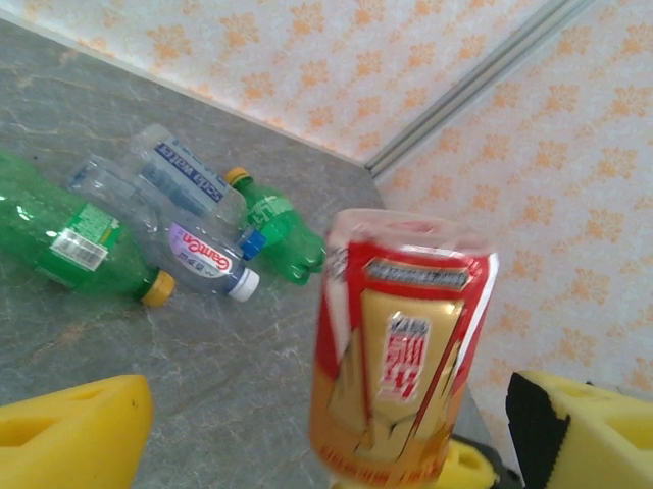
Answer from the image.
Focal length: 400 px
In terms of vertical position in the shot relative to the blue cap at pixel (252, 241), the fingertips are further down.
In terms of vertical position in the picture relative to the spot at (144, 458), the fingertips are further up.
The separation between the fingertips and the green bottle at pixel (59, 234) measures 25.3 centimetres.
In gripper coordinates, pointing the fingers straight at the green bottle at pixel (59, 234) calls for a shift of 18.0 centimetres left and 3.8 centimetres down.
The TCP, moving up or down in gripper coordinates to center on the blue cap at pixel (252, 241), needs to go 10.6 centimetres down.
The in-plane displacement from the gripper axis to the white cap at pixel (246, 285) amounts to 7.6 centimetres left and 12.7 centimetres down.
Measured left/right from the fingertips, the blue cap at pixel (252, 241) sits 7.7 centimetres left.
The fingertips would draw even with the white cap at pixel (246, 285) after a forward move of 25.4 centimetres.
